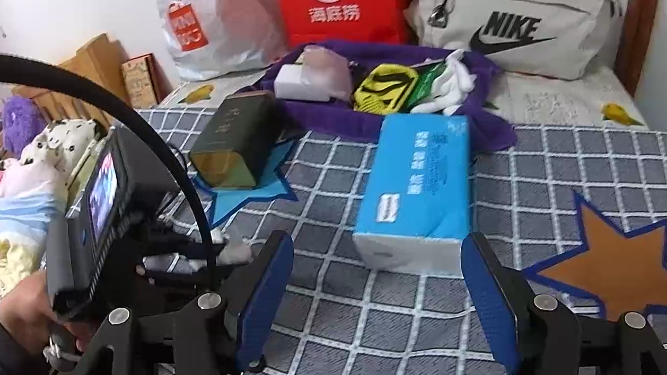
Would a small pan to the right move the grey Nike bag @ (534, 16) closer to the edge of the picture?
No
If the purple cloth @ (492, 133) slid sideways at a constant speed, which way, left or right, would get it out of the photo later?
Left
